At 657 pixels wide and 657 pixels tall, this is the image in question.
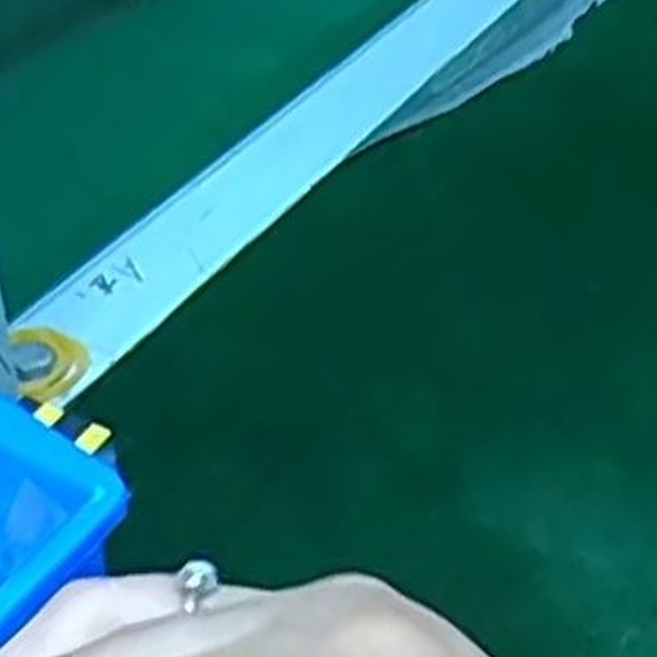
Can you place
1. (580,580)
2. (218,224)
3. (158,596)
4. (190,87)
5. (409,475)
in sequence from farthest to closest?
(190,87)
(218,224)
(409,475)
(580,580)
(158,596)

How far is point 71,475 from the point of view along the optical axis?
299 millimetres

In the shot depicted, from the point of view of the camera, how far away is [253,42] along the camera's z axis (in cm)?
166.5

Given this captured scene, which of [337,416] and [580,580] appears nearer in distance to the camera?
[580,580]

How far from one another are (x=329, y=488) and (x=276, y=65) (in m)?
1.37

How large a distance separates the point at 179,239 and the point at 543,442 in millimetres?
162

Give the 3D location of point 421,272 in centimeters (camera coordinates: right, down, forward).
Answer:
(3.4, -2.1, 47.6)

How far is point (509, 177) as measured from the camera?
1.696ft

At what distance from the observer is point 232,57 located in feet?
5.56

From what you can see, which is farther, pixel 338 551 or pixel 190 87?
pixel 190 87

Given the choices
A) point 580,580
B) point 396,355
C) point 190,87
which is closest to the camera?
point 580,580

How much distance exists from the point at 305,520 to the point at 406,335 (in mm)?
92

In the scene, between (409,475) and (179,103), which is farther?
(179,103)

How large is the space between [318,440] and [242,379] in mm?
37

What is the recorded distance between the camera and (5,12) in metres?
1.64

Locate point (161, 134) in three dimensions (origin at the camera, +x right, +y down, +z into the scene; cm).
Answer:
(-23.0, -26.9, 179.0)

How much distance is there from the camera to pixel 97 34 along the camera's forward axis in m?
1.68

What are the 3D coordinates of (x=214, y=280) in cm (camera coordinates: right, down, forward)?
(-4.0, -1.7, 45.6)

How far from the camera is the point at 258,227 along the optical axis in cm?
48.2

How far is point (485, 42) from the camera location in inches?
23.91

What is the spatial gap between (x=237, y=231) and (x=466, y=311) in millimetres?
92

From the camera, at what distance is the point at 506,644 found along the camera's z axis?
13.45 inches

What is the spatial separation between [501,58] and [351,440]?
0.26 meters
